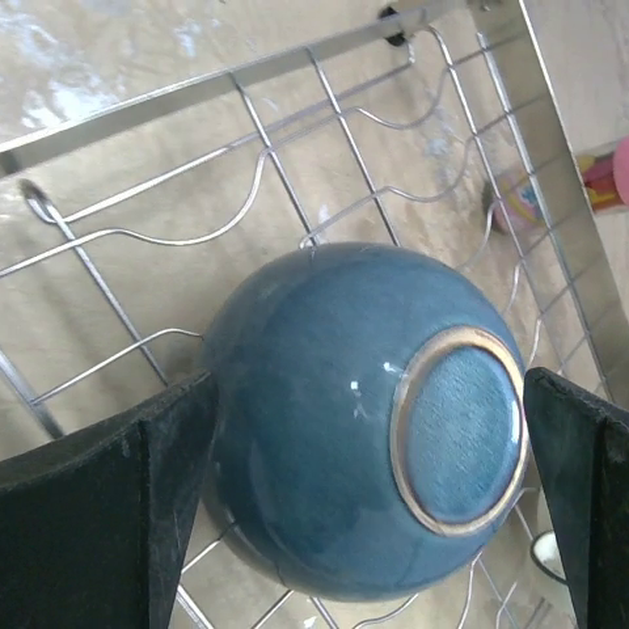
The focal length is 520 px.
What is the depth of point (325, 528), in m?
0.135
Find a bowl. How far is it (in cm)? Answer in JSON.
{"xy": [371, 446], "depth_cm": 13.3}
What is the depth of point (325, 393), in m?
0.135
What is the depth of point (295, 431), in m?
0.135
